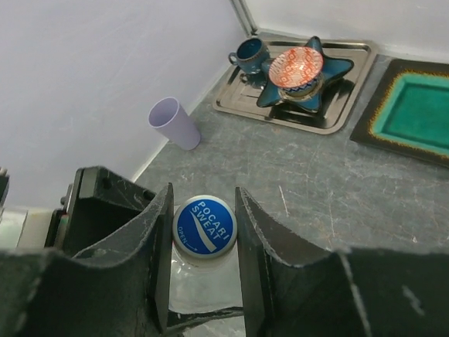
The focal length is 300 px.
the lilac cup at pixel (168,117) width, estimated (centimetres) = 7
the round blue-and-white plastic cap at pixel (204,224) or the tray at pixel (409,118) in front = round blue-and-white plastic cap
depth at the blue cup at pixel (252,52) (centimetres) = 80
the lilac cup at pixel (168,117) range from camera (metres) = 0.74
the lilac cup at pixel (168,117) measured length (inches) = 6
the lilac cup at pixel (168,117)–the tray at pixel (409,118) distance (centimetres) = 50
